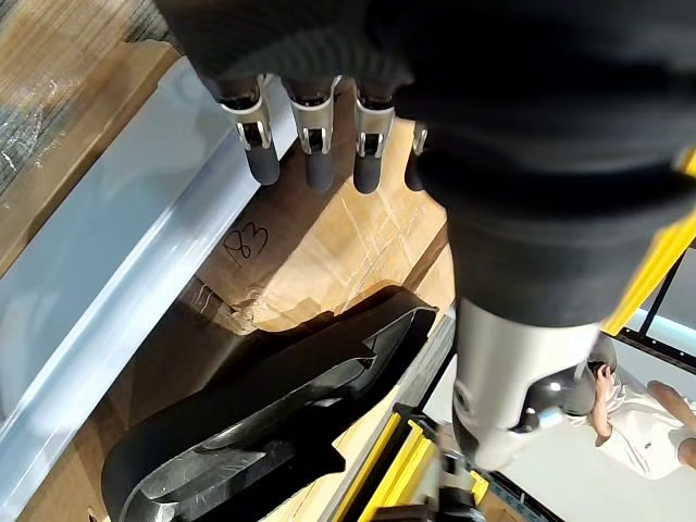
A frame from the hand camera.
**Tell me the distance from the camera to point (494, 462). Report lengths in millimetres.**
133 mm

**Can you tell me whether point (459, 230) or point (593, 38) is closer to the camera?**
Point (593, 38)

**Out of point (284, 34) and point (485, 388), which is closer in?**
Point (284, 34)

**Is point (516, 287) nearer than 100 mm to the camera or not?**
Yes

**what depth is point (376, 144) at
Report lengths in millimetres.**
142 mm

